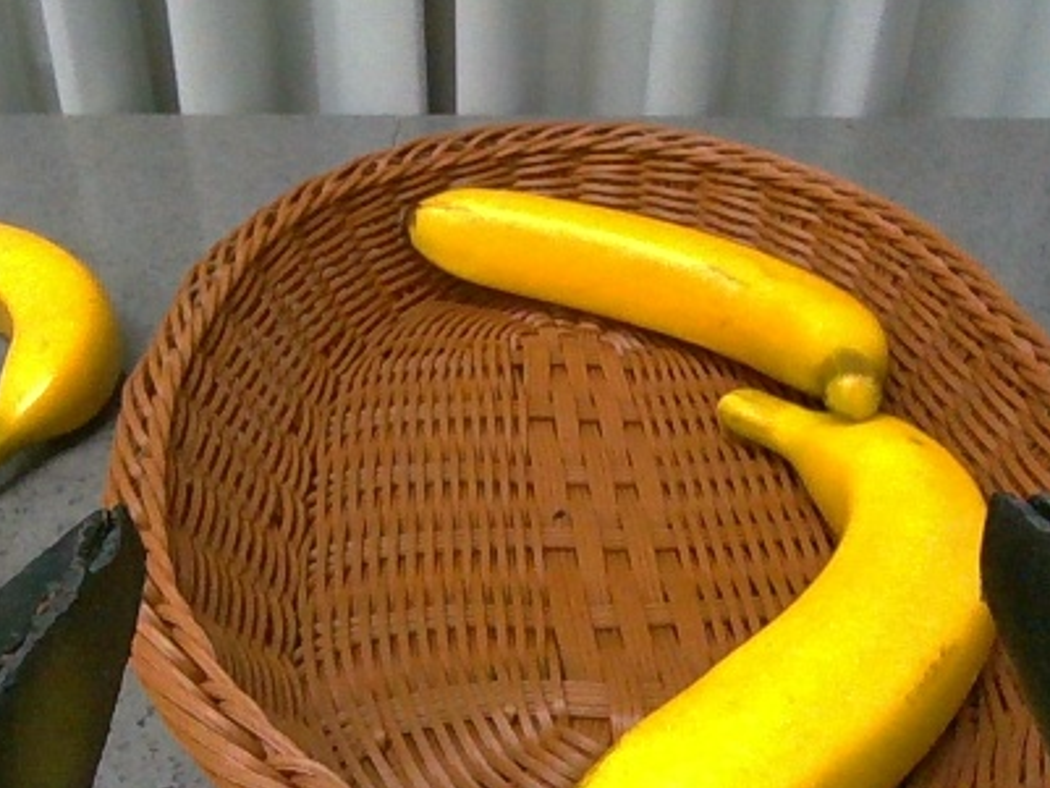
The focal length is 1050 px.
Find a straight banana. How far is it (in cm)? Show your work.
Position in the image: (682, 281)
Opposite edges: (431, 199), (887, 364)
Size in the image = √((887 − 431)² + (364 − 199)²) = 485 px
Actual size ≈ 17.5 cm
Depth = focal length × actual size / size in the image = 1050 × 17.5 / 485 = 37.9 cm
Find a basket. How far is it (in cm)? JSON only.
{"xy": [454, 522], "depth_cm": 31.6}
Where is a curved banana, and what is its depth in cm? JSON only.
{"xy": [755, 765], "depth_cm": 20.2}
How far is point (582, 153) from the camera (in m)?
0.427
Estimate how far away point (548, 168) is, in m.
0.428
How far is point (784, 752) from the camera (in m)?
0.205
